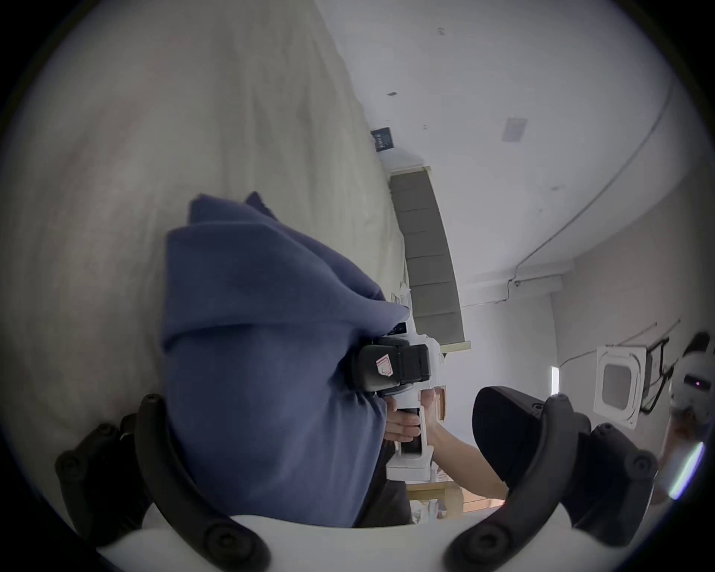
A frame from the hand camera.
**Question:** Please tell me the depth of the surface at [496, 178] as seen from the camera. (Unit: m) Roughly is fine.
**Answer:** 1.4 m

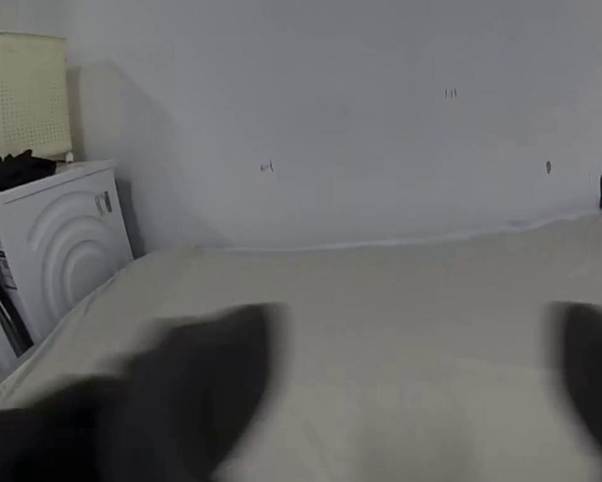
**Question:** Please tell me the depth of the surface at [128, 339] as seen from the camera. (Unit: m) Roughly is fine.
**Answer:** 0.8 m

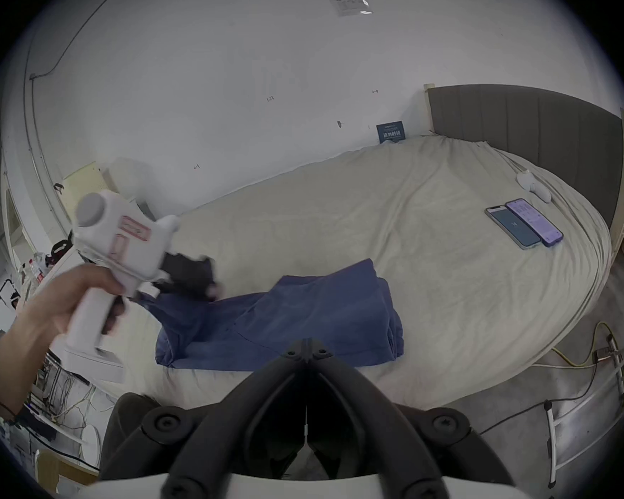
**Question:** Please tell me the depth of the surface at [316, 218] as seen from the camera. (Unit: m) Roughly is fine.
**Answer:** 0.5 m

